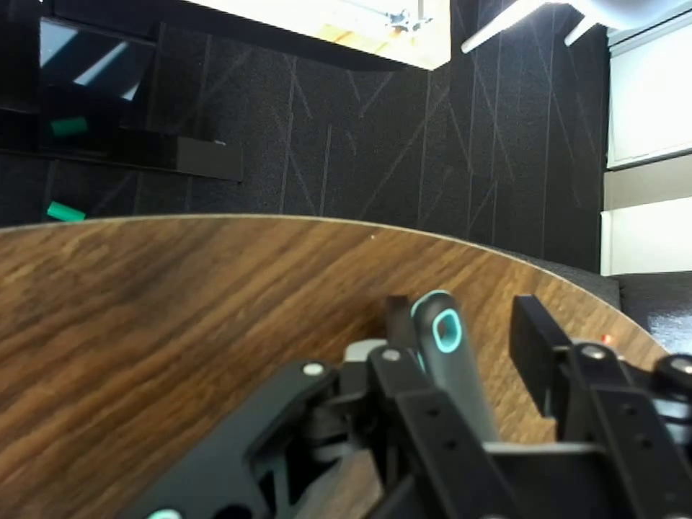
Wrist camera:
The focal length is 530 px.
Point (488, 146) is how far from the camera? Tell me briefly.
About 165.0 cm from the camera.
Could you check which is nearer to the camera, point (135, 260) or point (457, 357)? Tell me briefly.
Point (135, 260), by the look of it.
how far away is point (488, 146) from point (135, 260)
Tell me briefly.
It's about 163.0 cm.
